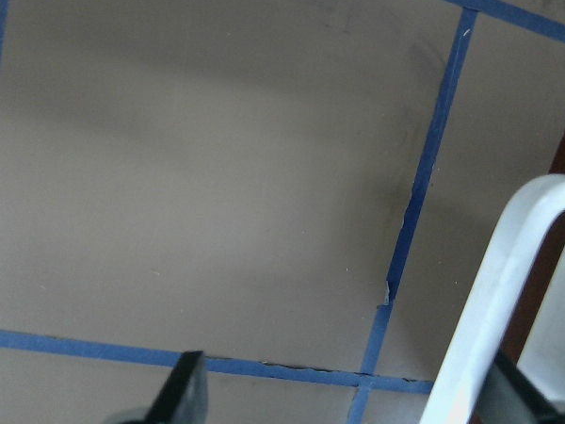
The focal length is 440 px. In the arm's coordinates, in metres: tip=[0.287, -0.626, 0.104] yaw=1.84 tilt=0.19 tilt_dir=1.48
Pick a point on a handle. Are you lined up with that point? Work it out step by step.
Handle: pixel (494, 301)
Going straight down, the gripper lands at: (293, 265)
Gap right in the picture ≈ 0.043 m
Gap up in the picture ≈ 0.030 m, ignoring height (the point only appears below the landing spot because of the viewpoint)
Picture right, in the arm's axes = (cos(yaw), sin(yaw)) = (cos(1.84), sin(1.84)) = (-0.266, 0.964)
Picture up, in the arm's axes = (-sin(yaw), cos(yaw)) = (-0.964, -0.266)
Move = gap right * picture right + gap up * picture up = 0.043 * (-0.266, 0.964) + 0.030 * (-0.964, -0.266) = (-0.040, 0.033) m
New position = tip + move = (0.287, -0.626) + (-0.040, 0.033) = (0.247, -0.593) m
Distance to move = sqrt((-0.040)^2 + 0.033^2) = 0.052 m
Lined up (within 0.02 m)? 0.052 >= 0.02, so no
